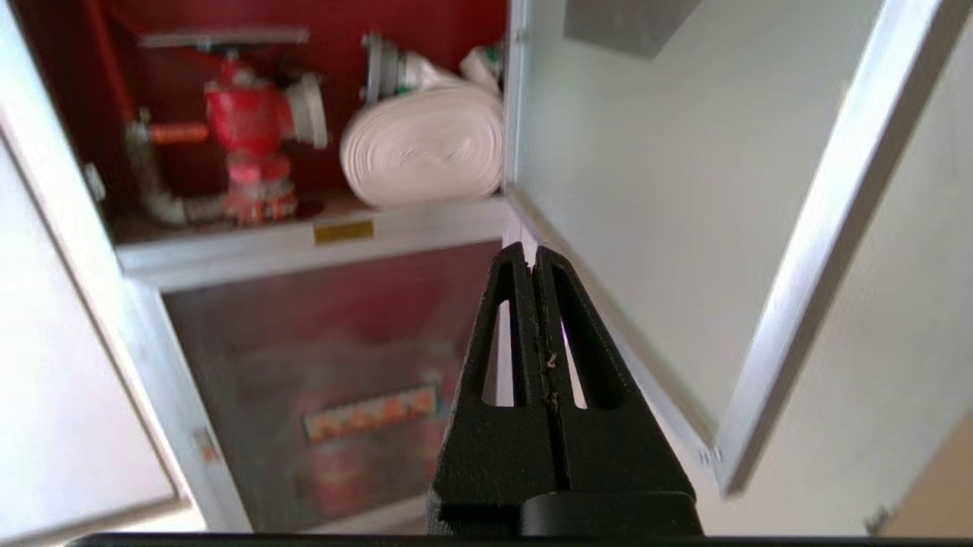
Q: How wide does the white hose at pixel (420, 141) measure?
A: 179 mm
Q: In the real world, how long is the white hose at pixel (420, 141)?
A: 276 mm
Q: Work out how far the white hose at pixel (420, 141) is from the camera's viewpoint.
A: 830 mm
